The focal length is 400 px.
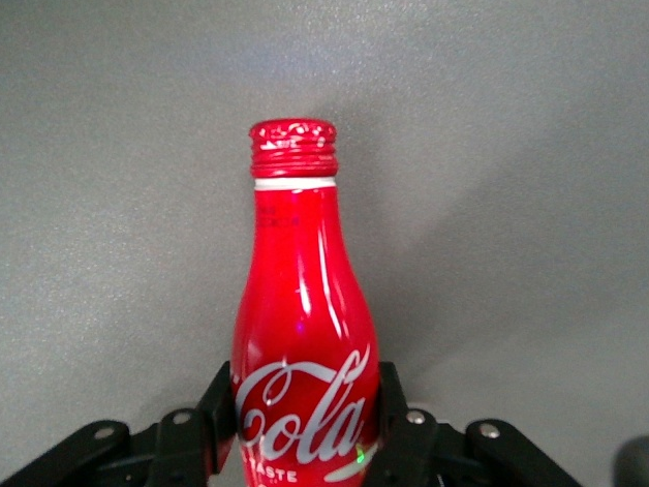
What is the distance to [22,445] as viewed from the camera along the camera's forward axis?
0.553 feet

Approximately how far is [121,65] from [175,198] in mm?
52

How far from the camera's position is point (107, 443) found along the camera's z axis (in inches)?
3.84

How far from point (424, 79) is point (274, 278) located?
9.5cm

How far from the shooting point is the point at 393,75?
14.9cm

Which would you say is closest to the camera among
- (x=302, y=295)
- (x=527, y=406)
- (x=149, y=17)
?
(x=302, y=295)

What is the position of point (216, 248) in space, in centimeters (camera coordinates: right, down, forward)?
(-4.3, 0.2, 15.8)

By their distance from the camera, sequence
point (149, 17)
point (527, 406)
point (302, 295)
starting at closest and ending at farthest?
1. point (302, 295)
2. point (149, 17)
3. point (527, 406)

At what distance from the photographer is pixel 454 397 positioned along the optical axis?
0.169 meters

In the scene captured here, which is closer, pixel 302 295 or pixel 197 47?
pixel 302 295

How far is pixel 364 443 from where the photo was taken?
4.85 inches

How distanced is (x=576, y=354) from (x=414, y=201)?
97 mm

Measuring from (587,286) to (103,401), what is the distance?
20.7 centimetres

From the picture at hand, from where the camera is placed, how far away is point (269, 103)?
0.150 meters

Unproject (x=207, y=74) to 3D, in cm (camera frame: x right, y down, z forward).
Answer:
(-4.4, -6.3, 14.8)

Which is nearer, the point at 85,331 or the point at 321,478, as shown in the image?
the point at 321,478

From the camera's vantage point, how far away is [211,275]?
0.159m

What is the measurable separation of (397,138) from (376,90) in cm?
1.9

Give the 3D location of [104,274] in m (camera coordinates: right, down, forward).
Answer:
(-0.087, 0.012, 0.158)

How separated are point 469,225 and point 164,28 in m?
0.138

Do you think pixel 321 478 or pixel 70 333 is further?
pixel 70 333

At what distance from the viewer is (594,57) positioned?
0.150 metres

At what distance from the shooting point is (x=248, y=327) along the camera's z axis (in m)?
0.120
